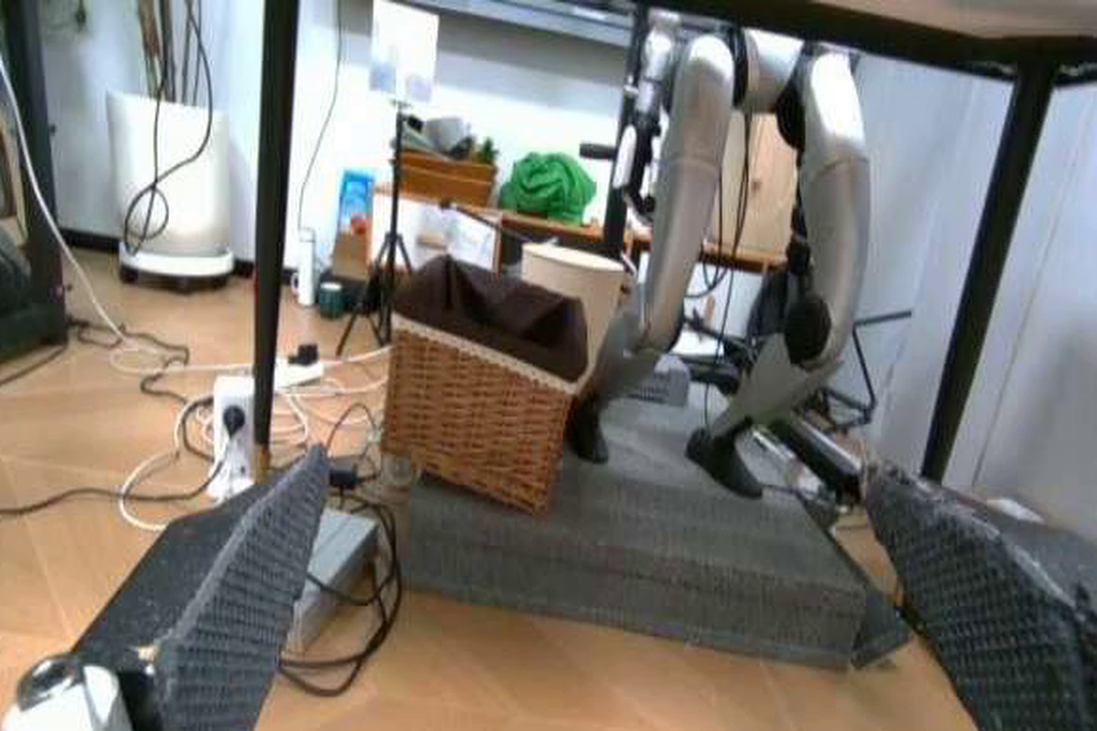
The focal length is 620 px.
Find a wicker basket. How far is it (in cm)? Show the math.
Location: (476, 415)
Opposite edges: (388, 383), (560, 449)
Span in the image = sqrt((560 - 388)^2 + (449 - 383)^2) = 184 px
Real span: about 29.1 cm
Distance from the camera = focal length * real span / span in the image = 620 * 29.1 / 184 = 98.1 cm
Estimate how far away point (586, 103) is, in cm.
252.0
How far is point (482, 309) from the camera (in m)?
1.336
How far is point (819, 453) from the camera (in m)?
1.465
